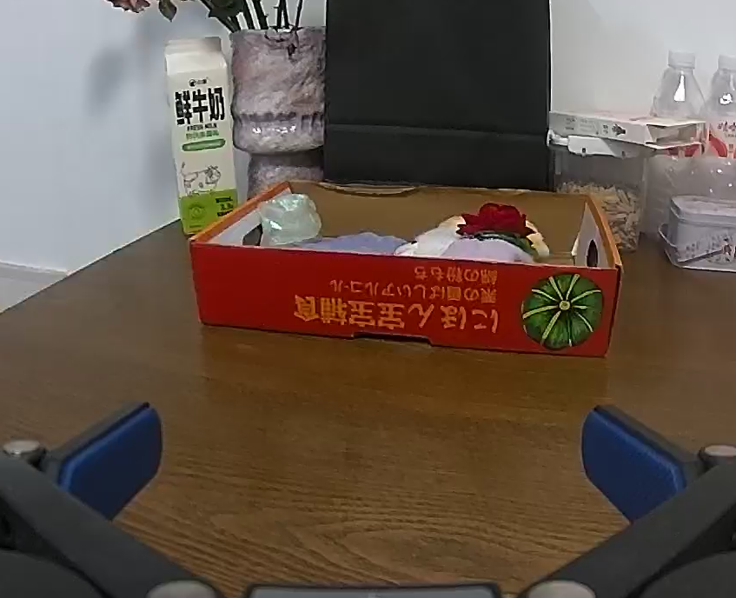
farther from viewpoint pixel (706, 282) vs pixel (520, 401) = pixel (706, 282)
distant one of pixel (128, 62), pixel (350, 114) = pixel (128, 62)
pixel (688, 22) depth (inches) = 26
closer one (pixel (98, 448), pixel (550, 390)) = pixel (98, 448)
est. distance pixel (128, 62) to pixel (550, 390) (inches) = 32
